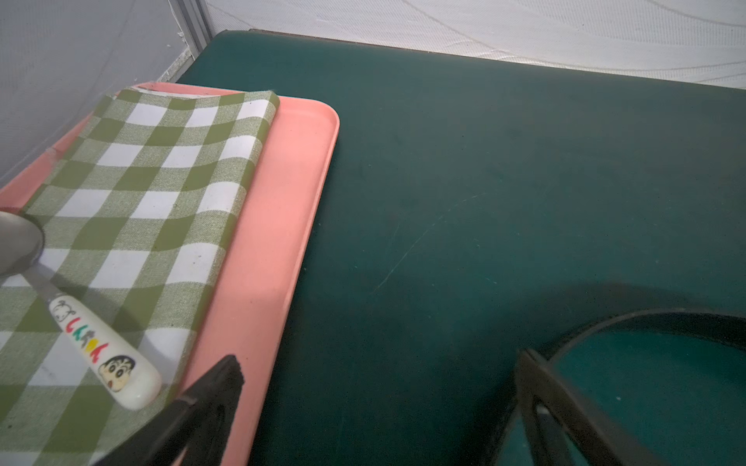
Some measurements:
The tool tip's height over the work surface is 5.1 cm.
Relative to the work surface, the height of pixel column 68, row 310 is 1.7 cm.
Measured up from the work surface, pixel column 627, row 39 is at 3.3 cm.
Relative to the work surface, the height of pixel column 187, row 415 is 8.3 cm.
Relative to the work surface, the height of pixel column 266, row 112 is 1.9 cm.
